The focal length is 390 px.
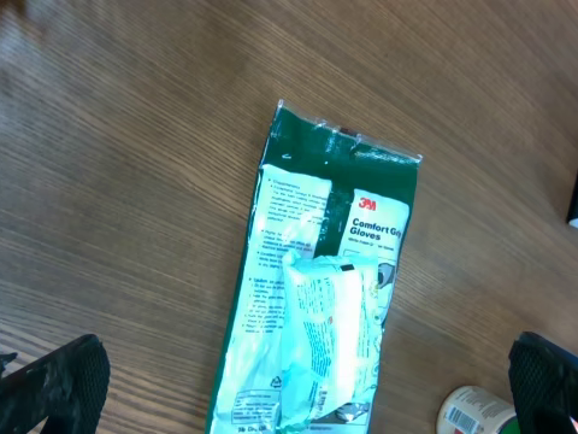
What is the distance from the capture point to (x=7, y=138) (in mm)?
230

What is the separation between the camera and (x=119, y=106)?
249 millimetres

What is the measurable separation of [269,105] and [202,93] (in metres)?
0.05

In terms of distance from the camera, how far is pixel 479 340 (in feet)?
1.19

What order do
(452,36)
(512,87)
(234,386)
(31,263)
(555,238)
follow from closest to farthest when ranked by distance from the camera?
(31,263) < (234,386) < (452,36) < (512,87) < (555,238)

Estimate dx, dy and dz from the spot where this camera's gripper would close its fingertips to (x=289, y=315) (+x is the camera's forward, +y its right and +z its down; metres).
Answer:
(0.169, -0.004, 0.032)

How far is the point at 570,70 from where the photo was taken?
393 millimetres

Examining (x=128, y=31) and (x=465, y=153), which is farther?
(x=465, y=153)

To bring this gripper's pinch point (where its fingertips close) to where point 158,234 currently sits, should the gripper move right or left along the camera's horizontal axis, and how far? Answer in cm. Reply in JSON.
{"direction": "left", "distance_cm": 8.9}

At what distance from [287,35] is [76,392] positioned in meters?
0.27

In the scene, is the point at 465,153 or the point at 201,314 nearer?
the point at 201,314

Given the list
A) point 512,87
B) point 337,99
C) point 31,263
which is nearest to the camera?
point 31,263

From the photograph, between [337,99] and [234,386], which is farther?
[337,99]

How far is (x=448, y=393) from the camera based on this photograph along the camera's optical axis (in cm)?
35.3

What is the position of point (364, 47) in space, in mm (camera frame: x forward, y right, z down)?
(308, 60, -135)

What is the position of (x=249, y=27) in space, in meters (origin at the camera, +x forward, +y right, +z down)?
(0.275, -0.027, -0.133)

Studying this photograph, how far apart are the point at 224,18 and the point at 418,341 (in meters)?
0.30

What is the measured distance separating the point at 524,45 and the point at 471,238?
19.9 cm

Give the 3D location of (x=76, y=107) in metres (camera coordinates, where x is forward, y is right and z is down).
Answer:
(0.241, -0.127, -0.066)

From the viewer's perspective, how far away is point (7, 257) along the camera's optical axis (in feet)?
0.76

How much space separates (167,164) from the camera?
260mm

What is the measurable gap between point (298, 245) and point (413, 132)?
0.14 meters

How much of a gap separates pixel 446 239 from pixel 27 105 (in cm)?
32.4

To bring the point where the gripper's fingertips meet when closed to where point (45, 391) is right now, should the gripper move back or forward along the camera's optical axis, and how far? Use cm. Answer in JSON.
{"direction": "back", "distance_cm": 2.1}

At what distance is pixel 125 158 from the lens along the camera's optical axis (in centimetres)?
25.1

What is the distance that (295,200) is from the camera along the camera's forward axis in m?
0.28

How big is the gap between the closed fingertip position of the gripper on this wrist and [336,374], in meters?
0.18
